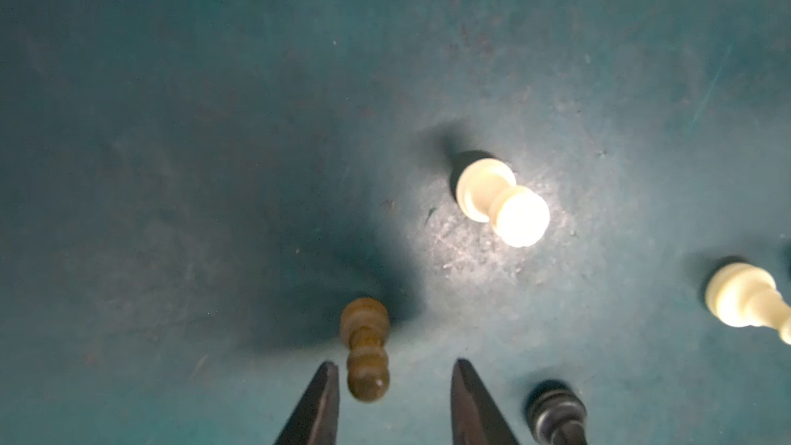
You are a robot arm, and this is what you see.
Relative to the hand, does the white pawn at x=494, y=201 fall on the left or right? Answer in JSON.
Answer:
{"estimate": "right"}
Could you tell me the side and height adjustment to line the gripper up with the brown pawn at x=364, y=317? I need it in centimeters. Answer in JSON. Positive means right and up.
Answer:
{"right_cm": -0.9, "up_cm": 1.0}
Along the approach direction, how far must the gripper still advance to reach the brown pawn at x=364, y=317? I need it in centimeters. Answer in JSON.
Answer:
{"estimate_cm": 1.4}
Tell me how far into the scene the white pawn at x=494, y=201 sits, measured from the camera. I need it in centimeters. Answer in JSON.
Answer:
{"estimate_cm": 8.4}
